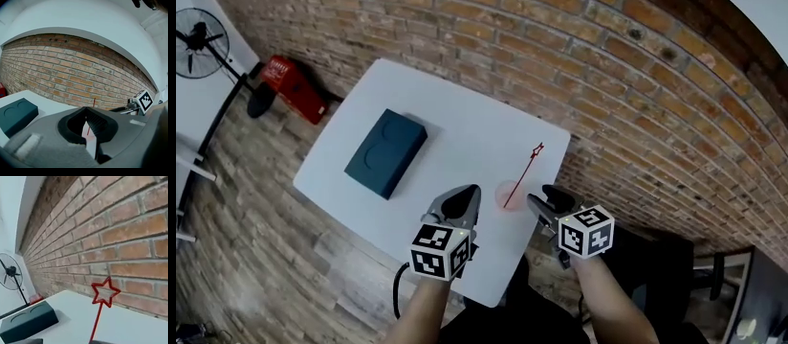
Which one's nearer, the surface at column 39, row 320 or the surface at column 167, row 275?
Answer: The surface at column 167, row 275 sits closer.
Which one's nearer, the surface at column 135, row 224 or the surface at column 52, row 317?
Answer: The surface at column 135, row 224 sits closer.
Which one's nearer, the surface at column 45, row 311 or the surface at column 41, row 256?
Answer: The surface at column 45, row 311 sits closer.
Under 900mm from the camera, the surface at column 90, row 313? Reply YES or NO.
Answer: YES.
